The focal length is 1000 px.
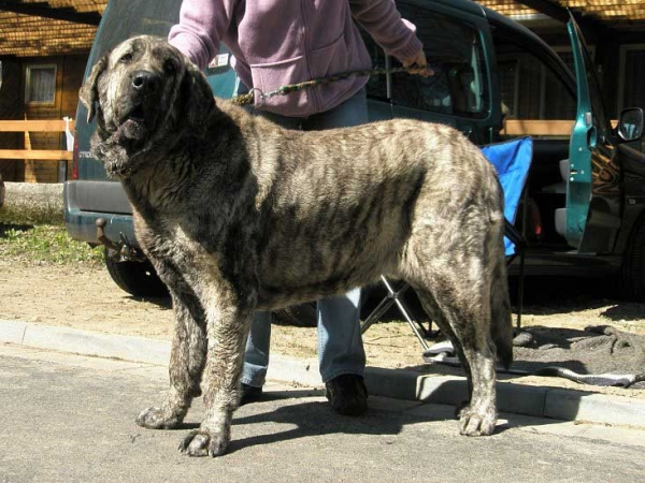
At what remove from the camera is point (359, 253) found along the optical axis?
464 cm

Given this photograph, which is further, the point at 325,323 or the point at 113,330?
the point at 113,330

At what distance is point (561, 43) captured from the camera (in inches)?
639

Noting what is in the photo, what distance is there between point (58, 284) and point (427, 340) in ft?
13.7

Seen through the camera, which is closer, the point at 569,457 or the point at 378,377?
the point at 569,457

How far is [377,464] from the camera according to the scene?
4.15 metres

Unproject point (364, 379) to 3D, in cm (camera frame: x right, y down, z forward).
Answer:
(24, 78, 561)

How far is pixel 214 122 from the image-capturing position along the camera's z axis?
434cm

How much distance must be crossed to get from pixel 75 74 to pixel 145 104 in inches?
716

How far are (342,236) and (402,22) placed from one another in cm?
147

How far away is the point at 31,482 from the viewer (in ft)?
12.4

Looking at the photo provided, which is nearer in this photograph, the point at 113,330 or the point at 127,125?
the point at 127,125

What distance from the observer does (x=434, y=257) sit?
15.1 feet

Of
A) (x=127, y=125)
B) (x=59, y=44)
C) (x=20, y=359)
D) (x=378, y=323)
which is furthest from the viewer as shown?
(x=59, y=44)

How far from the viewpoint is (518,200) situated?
6863mm

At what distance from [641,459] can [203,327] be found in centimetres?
203

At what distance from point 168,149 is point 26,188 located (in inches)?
476

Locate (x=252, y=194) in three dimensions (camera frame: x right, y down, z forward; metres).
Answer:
(-0.31, -0.20, 4.33)

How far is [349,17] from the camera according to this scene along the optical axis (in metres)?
5.19

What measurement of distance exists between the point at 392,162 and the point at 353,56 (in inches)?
34.0

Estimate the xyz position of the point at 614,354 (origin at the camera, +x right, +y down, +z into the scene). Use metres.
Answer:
(1.86, 0.72, 6.34)

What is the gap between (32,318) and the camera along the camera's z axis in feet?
24.8

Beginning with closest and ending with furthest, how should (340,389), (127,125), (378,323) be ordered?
(127,125)
(340,389)
(378,323)
